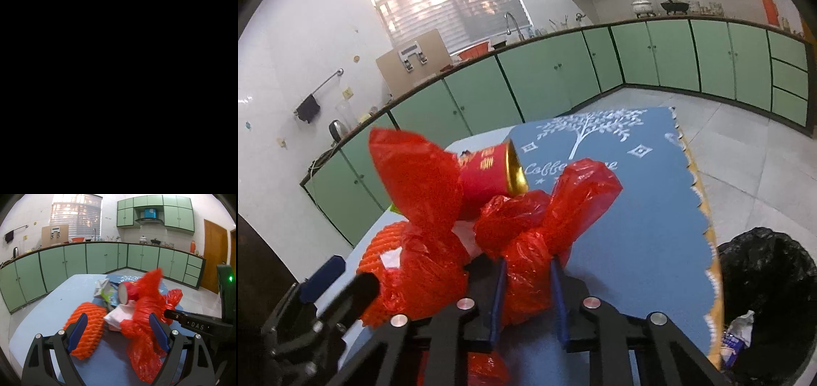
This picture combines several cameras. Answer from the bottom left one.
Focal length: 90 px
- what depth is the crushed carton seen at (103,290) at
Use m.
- 0.194 m
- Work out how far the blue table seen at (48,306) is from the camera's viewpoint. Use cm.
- 25.4 cm
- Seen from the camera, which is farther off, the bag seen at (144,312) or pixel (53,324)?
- pixel (53,324)
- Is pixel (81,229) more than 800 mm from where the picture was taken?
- yes
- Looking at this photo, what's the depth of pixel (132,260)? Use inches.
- 99.0 in
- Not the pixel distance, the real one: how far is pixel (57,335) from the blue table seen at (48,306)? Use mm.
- 280 mm
